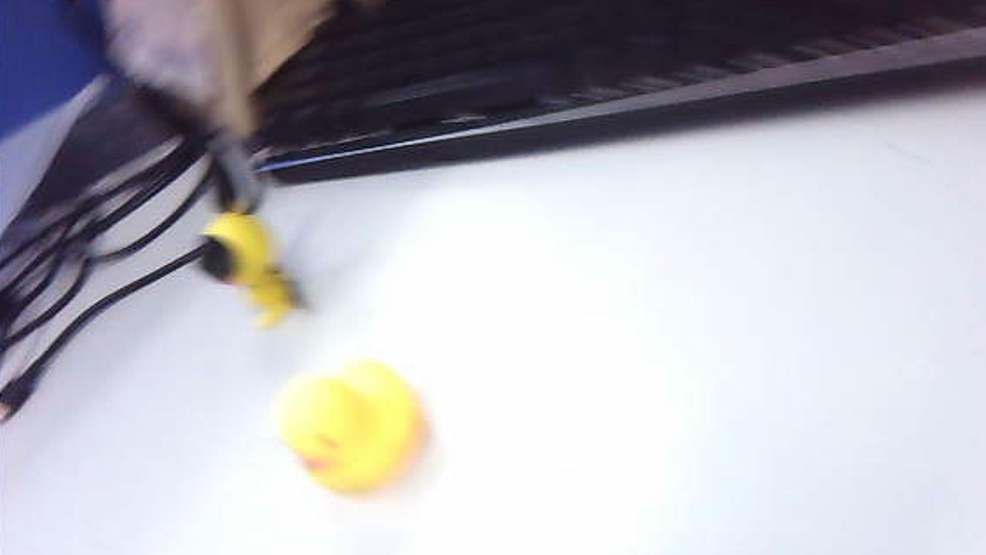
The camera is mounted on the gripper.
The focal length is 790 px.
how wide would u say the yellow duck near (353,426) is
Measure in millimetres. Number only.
47
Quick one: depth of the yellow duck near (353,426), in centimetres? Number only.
26.3
